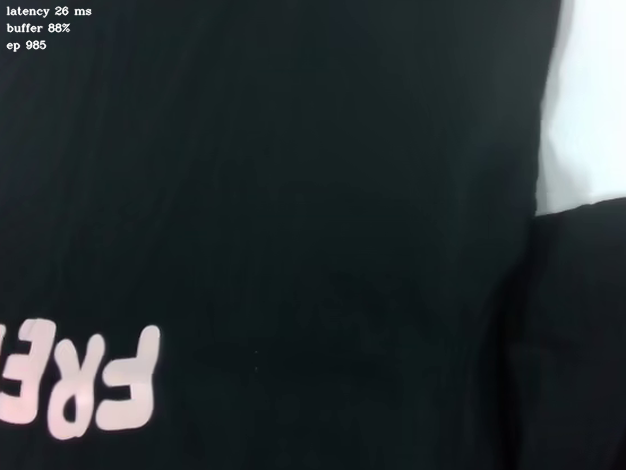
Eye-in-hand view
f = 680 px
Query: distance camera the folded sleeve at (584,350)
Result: roughly 21.3 centimeters
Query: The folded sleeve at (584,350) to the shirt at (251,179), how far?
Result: roughly 16.8 centimeters
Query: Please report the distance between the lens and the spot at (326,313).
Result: roughly 27.3 centimeters
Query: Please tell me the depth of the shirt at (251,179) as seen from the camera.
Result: roughly 32.0 centimeters
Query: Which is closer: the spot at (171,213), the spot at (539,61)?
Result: the spot at (539,61)
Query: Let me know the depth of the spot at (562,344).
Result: roughly 21.7 centimeters
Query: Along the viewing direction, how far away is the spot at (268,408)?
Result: roughly 27.4 centimeters
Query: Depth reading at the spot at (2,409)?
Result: roughly 36.4 centimeters
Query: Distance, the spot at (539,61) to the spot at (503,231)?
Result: roughly 7.0 centimeters
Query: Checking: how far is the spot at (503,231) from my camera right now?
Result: roughly 23.5 centimeters
